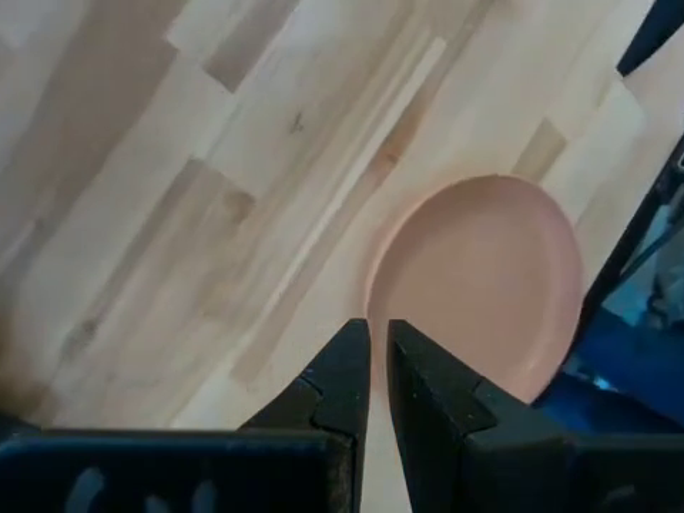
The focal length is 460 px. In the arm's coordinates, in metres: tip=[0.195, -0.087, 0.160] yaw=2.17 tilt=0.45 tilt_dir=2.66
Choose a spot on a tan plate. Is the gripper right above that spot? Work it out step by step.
Tan plate: at (475, 275)
Spot straight below the gripper: (242, 254)
Offset right in the image ≈ 0.169 m
Offset up in the image ≈ -0.024 m
Image right, in the arm's axes = (cos(yaw), sin(yaw)) = (cos(2.17), sin(2.17)) = (-0.564, 0.826)
Image up, in the arm's axes = (-sin(yaw), cos(yaw)) = (-0.826, -0.564)
Move = offset right · image right + offset up · image up = 0.169 · (-0.564, 0.826) + (-0.024) · (-0.826, -0.564) = (-0.075, 0.153) m
Goal = tip + move = (0.195, -0.087) + (-0.075, 0.153) = (0.120, 0.066) m
Distance to move = √((-0.075)² + 0.153²) = 0.170 m
Lined up (within 0.02 m)? 0.170 ≥ 0.02, so no
